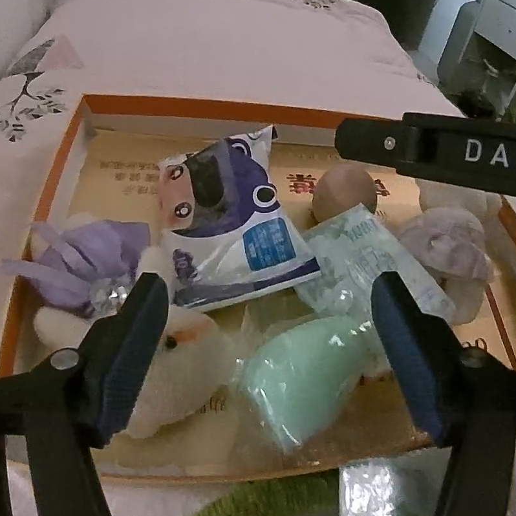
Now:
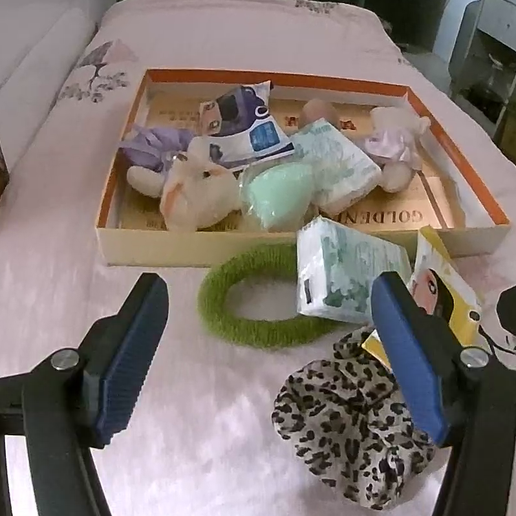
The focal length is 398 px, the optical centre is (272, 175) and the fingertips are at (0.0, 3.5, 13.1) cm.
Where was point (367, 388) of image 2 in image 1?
out of view
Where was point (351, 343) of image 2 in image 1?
out of view
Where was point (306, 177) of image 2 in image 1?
[346, 347]
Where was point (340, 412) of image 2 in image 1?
out of view
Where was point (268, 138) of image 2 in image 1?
[276, 249]
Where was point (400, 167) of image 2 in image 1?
[473, 288]
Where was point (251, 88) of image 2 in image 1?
[243, 142]
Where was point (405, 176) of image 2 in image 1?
[479, 300]
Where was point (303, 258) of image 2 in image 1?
out of view
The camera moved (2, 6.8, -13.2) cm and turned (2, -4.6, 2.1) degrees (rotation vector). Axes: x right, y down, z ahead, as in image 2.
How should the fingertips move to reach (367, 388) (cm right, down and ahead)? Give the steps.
In image 1: out of view, so can't triangulate
Depth by eye ≈ 17.0 cm
Right of the camera ≈ 4.6 cm
Down from the camera ≈ 10.3 cm
From the fingertips = (right, down, depth) - fingertips = (4.6, 10.3, 17.0) - (0.0, 3.5, 13.1) = (4.6, 6.8, 3.9) cm
Is that point where the fingertips would close? no
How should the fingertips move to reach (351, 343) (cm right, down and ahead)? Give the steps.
In image 1: out of view, so can't triangulate
Depth by eye ≈ 19.8 cm
Right of the camera ≈ 4.3 cm
Down from the camera ≈ 9.0 cm
From the fingertips = (right, down, depth) - fingertips = (4.3, 9.0, 19.8) - (0.0, 3.5, 13.1) = (4.3, 5.5, 6.7) cm
Is that point where the fingertips would close? no
